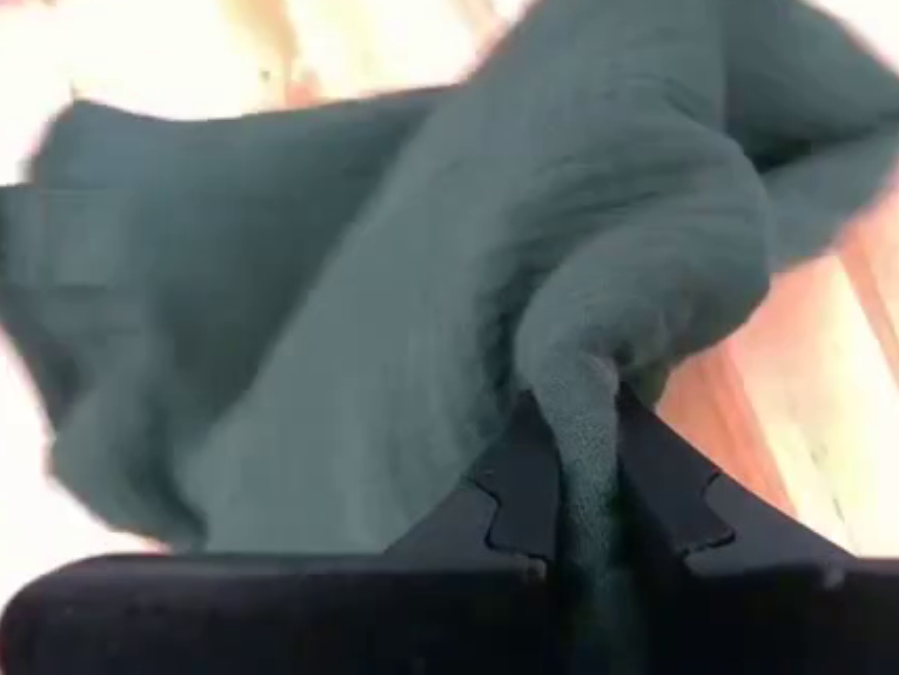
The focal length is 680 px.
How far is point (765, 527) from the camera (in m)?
0.062
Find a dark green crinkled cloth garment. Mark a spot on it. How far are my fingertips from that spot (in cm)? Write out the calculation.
Where the fingertips would meet: at (577, 423), depth ≈ 11.0 cm
Dark green crinkled cloth garment: at (288, 286), depth ≈ 25.4 cm
Forward = object depth − fingertip depth = 25.4 − 11.0 = 14.4 cm
Right of the fingertips ≈ -9.5 cm
Down from the fingertips ≈ -2.6 cm
Total distance = √(forward² + right² + down²) = √(14.4² + (-9.5)² + (-2.6)²) = 17.4 cm
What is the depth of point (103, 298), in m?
0.261
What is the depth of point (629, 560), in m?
0.076
